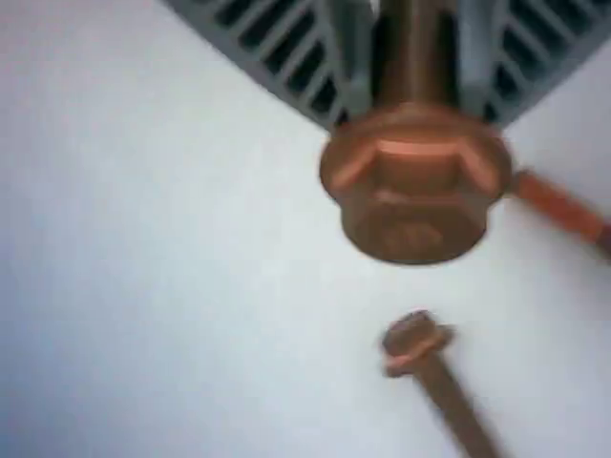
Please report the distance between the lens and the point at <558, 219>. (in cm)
Around 20.4 cm.
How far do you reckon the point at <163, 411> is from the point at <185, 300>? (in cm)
Around 7.7 cm.
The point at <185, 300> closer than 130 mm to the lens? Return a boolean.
False
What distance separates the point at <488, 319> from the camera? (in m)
Around 0.229 m.
